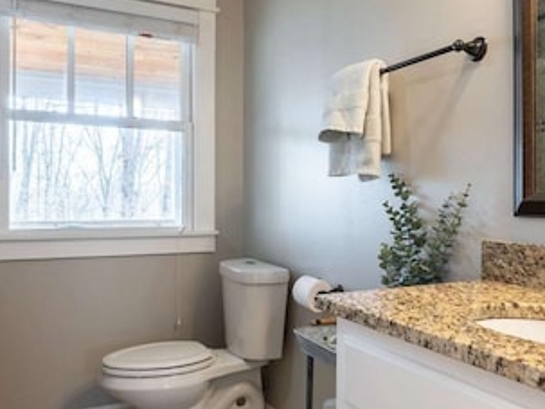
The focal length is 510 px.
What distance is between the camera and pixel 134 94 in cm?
256

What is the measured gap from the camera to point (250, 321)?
7.38 feet

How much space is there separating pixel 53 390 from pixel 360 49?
200 centimetres

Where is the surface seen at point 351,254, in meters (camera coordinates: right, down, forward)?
(0.29, 0.18, 1.86)

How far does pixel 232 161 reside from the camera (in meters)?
2.76

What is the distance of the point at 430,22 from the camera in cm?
150

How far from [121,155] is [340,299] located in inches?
69.7

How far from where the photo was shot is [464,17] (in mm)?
1384

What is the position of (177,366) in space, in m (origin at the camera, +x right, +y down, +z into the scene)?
(-0.38, 0.64, 2.08)

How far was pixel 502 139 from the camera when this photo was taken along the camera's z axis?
4.19 ft

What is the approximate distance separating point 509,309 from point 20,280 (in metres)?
2.07

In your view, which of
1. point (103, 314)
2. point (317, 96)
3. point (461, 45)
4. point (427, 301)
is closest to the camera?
point (427, 301)

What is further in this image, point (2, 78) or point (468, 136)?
point (2, 78)

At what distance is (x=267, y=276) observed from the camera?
222cm

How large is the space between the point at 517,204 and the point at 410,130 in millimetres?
450

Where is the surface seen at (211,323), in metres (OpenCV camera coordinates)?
(-0.31, 0.61, 2.68)

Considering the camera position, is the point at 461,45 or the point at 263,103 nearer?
the point at 461,45

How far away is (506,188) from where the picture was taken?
1.27m

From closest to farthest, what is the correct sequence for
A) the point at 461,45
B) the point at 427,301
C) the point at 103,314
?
the point at 427,301, the point at 461,45, the point at 103,314

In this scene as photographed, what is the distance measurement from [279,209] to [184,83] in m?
0.86

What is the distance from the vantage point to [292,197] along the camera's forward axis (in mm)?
2266

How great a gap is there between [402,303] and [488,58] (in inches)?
28.2

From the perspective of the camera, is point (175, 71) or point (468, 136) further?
point (175, 71)
